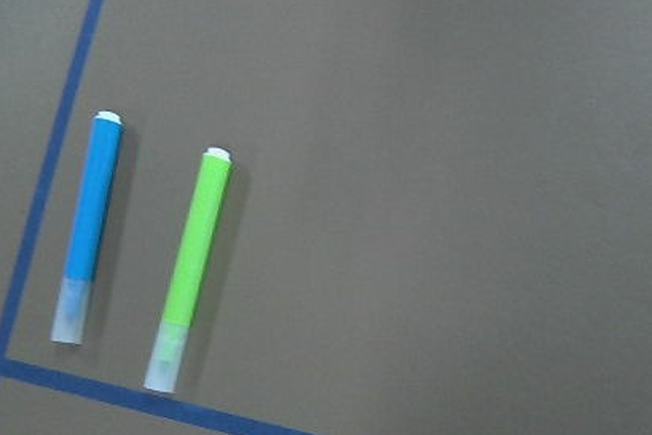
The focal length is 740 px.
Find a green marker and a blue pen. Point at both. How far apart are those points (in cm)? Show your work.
Green marker: pixel (211, 184), depth ≈ 40.1 cm
Blue pen: pixel (104, 139), depth ≈ 42.3 cm
Offset across the image ≈ 7.2 cm
Depth offset = 42.3 − 40.1 = 2.2 cm
Distance = √(offset across the image² + depth offset²) = √(7.2² + 2.2²) = 7.5 cm
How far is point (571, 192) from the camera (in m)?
0.37
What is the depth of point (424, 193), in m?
0.39
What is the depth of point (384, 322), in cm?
37.5
